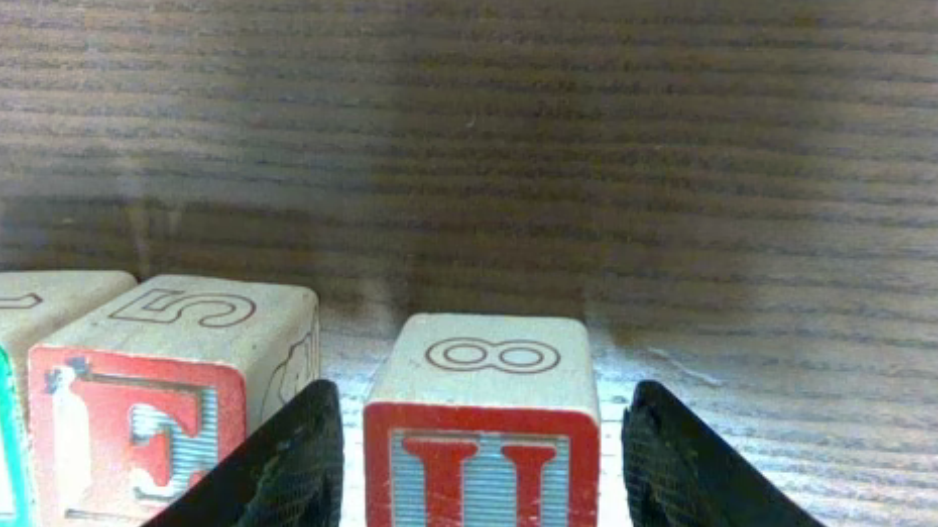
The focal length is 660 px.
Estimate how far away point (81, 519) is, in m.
0.089
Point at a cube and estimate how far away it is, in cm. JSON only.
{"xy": [160, 378], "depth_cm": 8.5}
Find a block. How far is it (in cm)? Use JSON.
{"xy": [483, 418], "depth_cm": 8.1}
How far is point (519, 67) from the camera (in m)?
0.103
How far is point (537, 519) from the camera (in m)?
0.082
